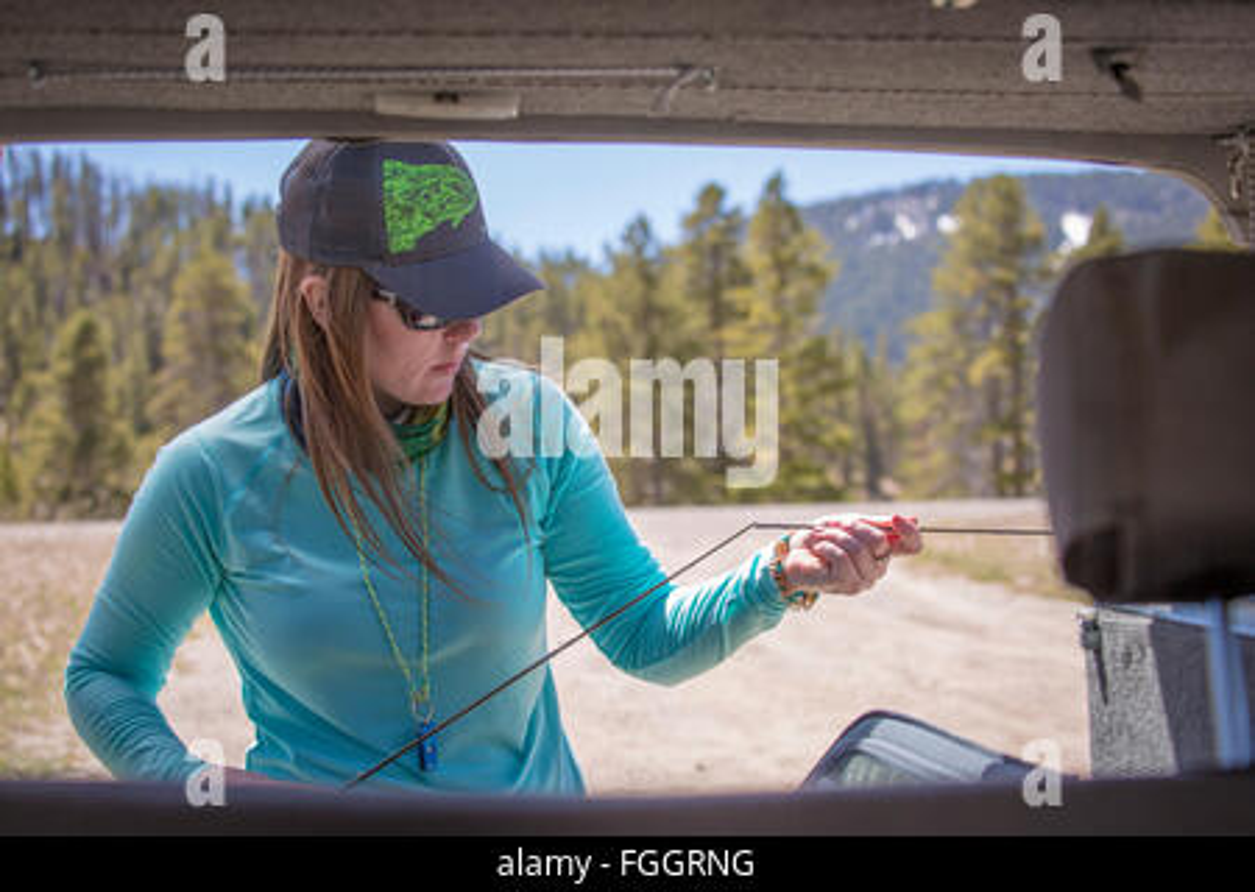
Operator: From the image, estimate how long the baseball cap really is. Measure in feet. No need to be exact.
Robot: 1
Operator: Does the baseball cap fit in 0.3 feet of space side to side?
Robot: No
